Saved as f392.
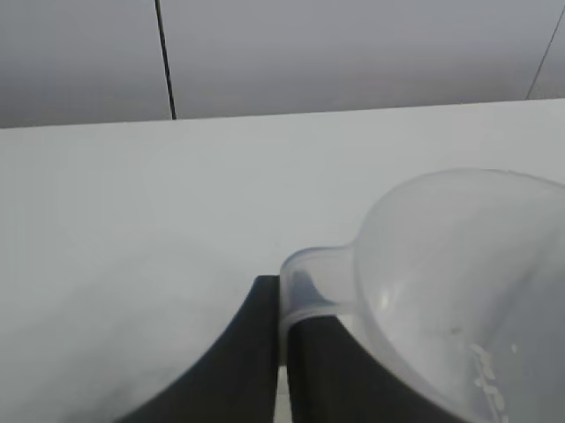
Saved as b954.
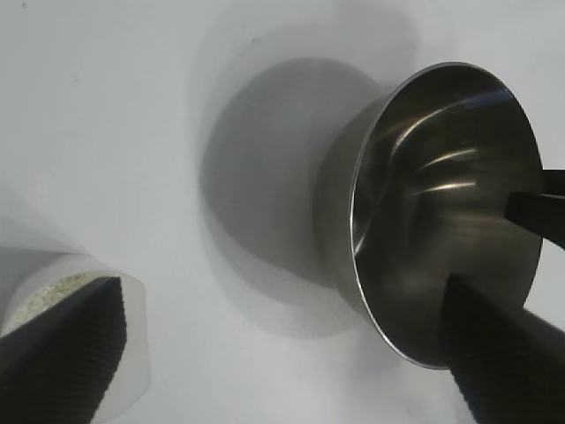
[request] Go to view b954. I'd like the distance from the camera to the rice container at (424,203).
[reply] 15.0 inches
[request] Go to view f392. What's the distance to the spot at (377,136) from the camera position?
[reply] 15.5 inches
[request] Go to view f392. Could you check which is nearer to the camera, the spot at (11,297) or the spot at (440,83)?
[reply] the spot at (11,297)
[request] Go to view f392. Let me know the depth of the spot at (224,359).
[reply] 3.1 inches
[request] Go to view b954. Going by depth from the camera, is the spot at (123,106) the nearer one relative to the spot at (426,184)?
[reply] yes
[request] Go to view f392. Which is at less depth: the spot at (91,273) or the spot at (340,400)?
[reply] the spot at (340,400)
